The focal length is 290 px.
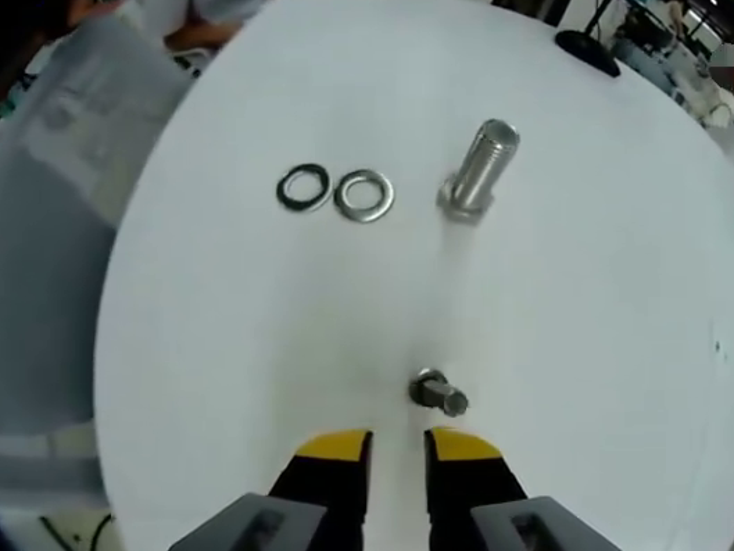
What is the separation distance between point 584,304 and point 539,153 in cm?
11.6

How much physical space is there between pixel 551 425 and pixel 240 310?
0.628 ft

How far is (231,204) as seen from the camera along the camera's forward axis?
0.174 metres

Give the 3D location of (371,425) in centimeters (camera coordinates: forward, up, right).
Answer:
(13.5, -7.6, 0.1)

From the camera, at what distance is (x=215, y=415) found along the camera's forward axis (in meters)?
0.138

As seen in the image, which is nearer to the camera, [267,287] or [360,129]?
[267,287]

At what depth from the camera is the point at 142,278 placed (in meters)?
0.164

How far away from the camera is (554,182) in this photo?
0.173 meters

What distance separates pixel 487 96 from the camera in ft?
0.648

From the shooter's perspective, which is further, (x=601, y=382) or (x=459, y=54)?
(x=459, y=54)

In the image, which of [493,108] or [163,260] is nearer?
[163,260]

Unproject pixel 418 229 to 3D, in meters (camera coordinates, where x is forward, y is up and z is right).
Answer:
(0.163, 0.026, 0.029)

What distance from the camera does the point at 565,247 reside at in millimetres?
158

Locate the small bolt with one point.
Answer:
[437, 393]

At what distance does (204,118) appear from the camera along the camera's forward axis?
0.666 feet

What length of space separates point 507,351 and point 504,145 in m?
0.106

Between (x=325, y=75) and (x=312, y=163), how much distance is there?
103 millimetres

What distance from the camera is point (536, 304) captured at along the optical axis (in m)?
0.149
